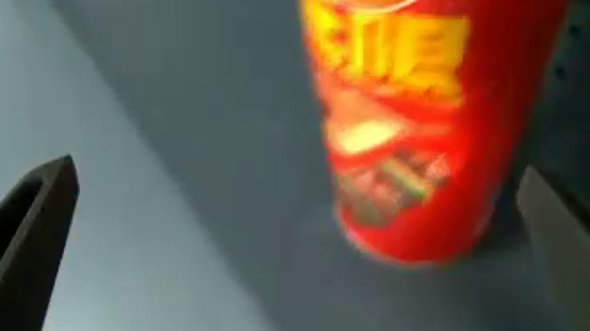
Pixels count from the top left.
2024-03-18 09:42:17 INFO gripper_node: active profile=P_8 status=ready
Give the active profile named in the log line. The active profile is P_8.
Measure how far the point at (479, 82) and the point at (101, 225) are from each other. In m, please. 0.201 meters.
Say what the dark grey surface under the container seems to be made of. Possibly metal or plastic; it's too blurry to be sure.
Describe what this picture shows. A blurry close-up shows a red cylindrical container with yellow lettering and a food picture on a dark grey surface, with gripper fingers at the left and right edges.
